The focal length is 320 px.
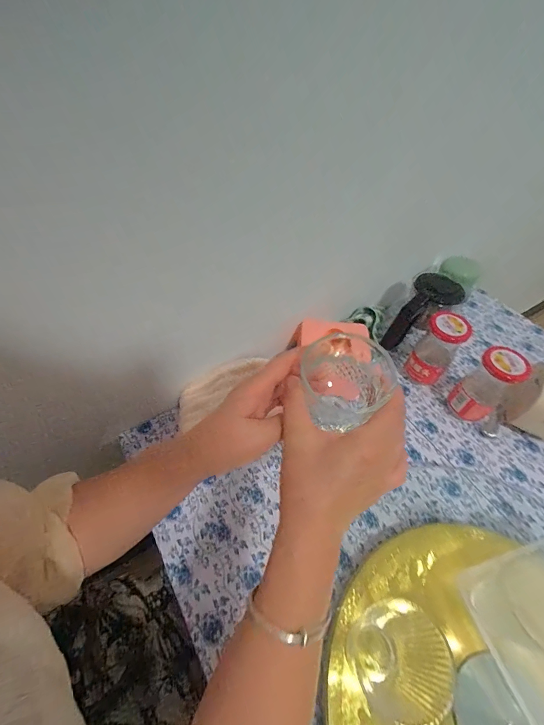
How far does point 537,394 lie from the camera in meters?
0.46

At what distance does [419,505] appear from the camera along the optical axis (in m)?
0.43

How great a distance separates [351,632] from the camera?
0.33 meters

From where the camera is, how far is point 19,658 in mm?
185

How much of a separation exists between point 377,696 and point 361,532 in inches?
5.73

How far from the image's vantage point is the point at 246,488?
441mm

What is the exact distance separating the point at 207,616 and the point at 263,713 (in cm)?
18.8

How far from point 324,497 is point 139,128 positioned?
0.732 ft

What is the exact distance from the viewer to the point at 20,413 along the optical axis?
1.245ft

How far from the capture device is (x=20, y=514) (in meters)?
0.26

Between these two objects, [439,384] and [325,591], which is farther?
[439,384]

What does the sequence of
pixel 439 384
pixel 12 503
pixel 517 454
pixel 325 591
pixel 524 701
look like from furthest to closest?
pixel 439 384
pixel 517 454
pixel 524 701
pixel 12 503
pixel 325 591

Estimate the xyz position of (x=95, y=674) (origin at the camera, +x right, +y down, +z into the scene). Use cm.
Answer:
(-17.5, 30.9, 32.1)

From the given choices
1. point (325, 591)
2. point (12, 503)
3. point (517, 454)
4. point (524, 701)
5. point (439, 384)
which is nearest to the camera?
point (325, 591)

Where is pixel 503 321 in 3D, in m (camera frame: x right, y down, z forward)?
(0.478, -0.085, 0.671)

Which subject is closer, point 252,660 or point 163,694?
point 252,660

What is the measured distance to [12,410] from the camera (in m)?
0.37

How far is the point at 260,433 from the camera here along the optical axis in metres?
0.24

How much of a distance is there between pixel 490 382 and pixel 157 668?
56.1cm

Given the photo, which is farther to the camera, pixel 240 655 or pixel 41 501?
pixel 41 501

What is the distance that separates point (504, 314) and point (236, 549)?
0.69m

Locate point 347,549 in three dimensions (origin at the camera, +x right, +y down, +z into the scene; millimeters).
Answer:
(94, 231, 400)

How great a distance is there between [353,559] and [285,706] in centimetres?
22.0
